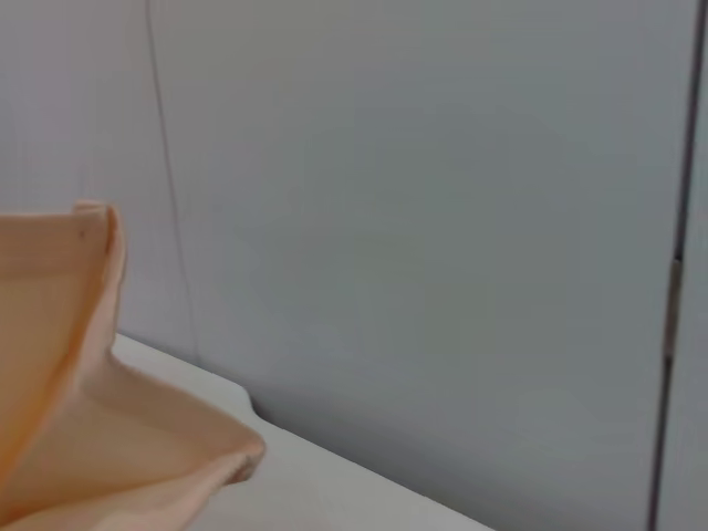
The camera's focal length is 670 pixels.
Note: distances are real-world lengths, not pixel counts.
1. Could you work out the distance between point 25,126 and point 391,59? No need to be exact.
49 centimeters
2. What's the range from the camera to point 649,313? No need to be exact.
30 centimeters
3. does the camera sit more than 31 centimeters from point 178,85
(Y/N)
Y
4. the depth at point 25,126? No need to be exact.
70 centimeters
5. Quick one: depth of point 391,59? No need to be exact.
36 centimeters
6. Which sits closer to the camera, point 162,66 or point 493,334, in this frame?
Point 493,334
